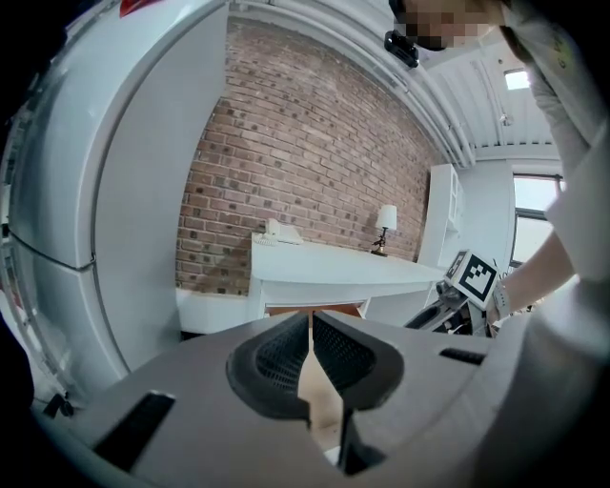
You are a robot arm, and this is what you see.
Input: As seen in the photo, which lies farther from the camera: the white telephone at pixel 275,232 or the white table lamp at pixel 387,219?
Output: white table lamp
